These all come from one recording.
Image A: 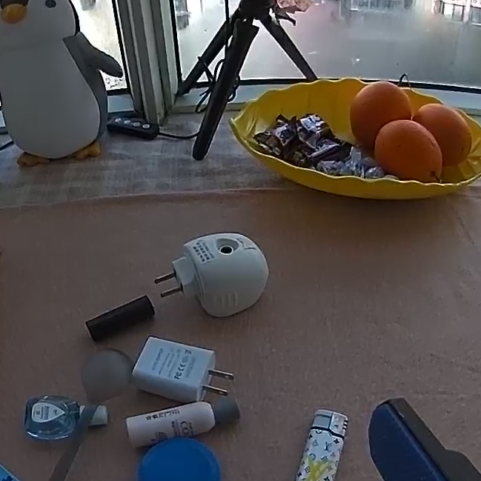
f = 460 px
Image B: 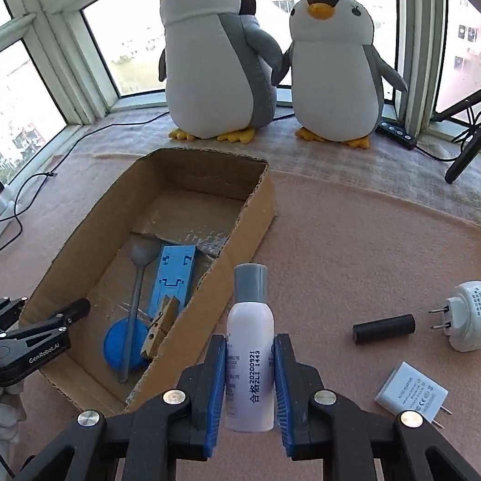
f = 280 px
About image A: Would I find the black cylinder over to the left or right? Left
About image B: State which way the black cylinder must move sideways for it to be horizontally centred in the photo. Left
